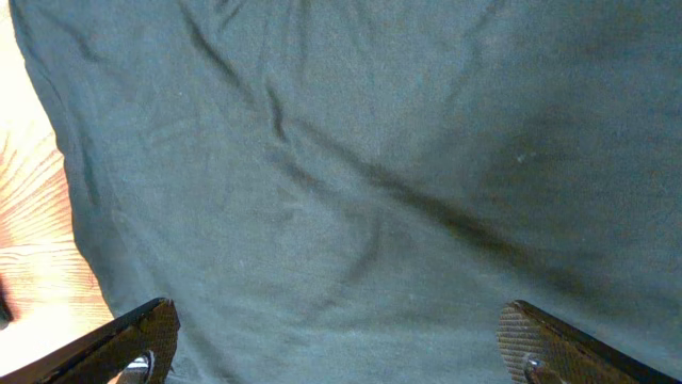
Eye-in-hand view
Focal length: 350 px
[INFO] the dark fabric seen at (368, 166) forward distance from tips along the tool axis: 12.2 cm.
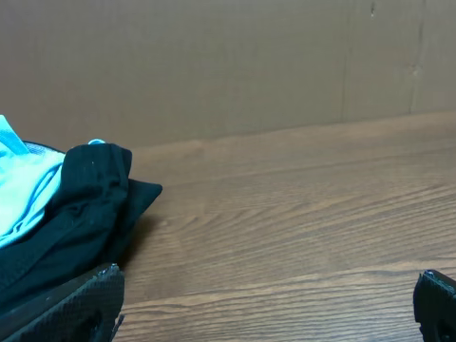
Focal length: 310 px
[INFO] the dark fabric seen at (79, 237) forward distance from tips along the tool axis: 12.5 cm.
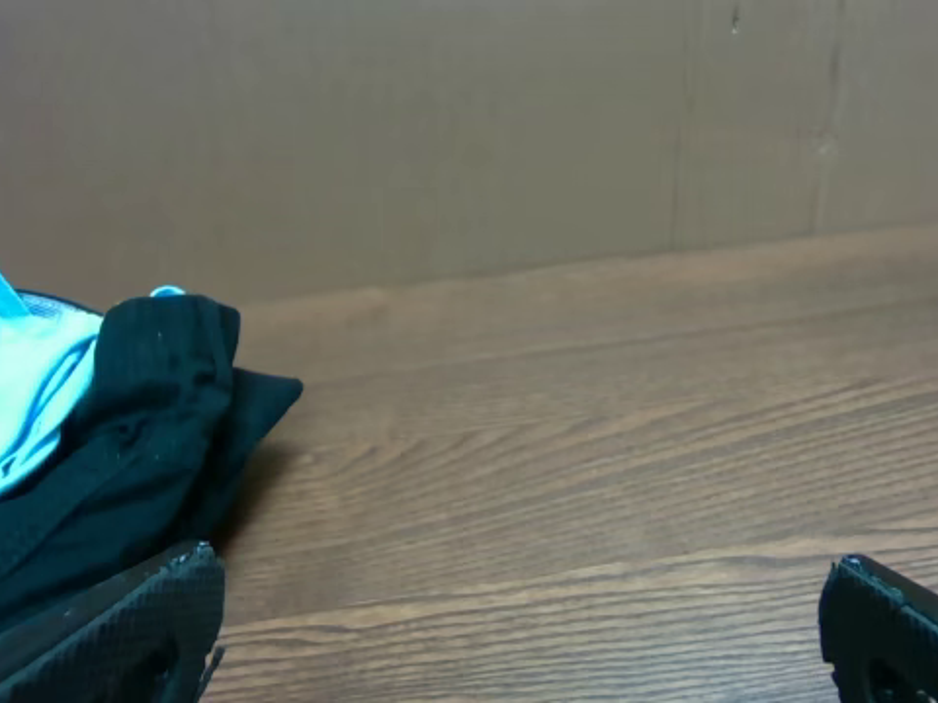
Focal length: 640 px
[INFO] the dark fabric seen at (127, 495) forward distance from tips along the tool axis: 12.3 cm.
